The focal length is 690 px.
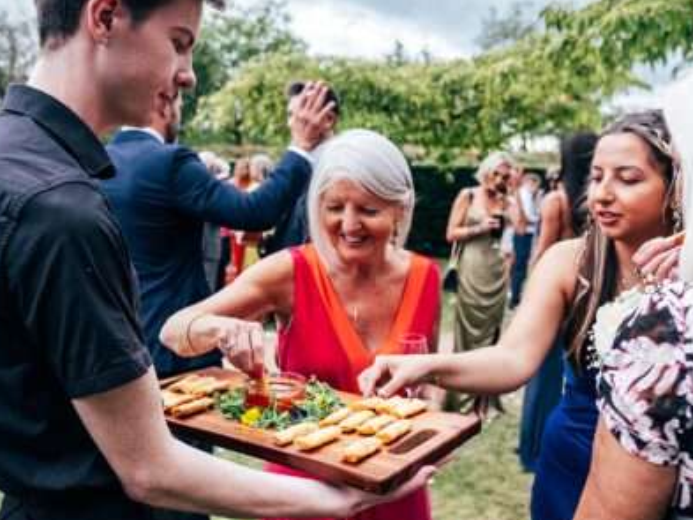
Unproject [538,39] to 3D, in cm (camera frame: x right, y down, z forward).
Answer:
(266, -305, 974)

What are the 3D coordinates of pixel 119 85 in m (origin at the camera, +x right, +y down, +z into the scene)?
(-0.46, -0.35, 1.41)

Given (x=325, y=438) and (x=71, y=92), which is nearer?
(x=71, y=92)

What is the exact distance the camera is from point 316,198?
8.88 feet

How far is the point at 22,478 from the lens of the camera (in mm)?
1334

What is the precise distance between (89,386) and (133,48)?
2.20ft

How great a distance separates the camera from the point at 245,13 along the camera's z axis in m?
31.8

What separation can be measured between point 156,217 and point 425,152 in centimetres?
1303

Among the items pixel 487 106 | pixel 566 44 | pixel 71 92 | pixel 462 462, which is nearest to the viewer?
pixel 71 92

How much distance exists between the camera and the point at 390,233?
108 inches

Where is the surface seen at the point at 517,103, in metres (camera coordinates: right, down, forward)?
(3.40, -3.12, 13.95)

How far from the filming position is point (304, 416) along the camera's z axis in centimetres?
208

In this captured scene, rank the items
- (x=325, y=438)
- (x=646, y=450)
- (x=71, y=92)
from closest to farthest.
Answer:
(x=646, y=450)
(x=71, y=92)
(x=325, y=438)

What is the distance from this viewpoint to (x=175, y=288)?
3546mm

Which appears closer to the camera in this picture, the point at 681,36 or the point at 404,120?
the point at 681,36

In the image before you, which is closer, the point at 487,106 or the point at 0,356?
the point at 0,356

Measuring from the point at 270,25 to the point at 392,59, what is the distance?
16.5 metres

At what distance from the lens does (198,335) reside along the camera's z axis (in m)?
2.39

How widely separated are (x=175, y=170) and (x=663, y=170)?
223 cm

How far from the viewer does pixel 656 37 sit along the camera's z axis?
6.02 metres

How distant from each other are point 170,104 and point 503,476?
4.68 m

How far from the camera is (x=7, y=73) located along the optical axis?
78.0ft

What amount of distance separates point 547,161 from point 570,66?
1411 cm
